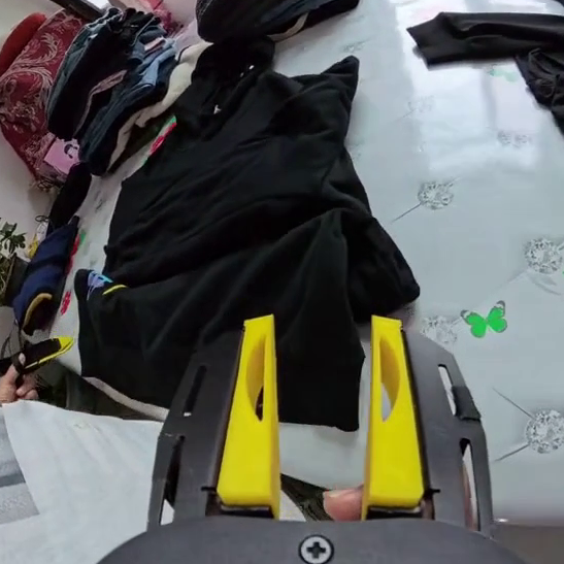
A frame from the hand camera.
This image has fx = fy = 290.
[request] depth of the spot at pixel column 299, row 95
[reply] 30.0 centimetres.
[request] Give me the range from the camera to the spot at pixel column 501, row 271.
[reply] 19.2 centimetres.
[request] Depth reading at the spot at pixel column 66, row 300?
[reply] 71.0 centimetres.
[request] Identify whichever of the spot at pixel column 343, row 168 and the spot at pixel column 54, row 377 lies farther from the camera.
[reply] The spot at pixel column 54, row 377.
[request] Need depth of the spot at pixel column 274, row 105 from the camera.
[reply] 39.6 centimetres.
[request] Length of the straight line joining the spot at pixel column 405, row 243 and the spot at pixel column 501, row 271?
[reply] 8.6 centimetres.
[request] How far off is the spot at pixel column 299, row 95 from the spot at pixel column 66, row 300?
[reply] 79.7 centimetres.
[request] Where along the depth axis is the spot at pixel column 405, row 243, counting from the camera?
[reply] 24.4 centimetres.
